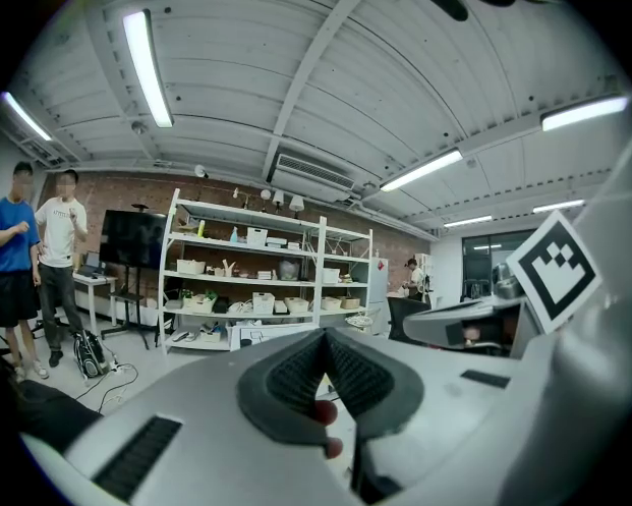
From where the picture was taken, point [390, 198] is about 3097 millimetres away.
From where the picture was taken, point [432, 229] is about 4619 millimetres away.
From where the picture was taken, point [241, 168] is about 2457 millimetres away.
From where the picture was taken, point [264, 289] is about 2414 millimetres away.
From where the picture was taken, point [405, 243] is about 4096 millimetres away.
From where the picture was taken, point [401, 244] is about 4000 millimetres away.
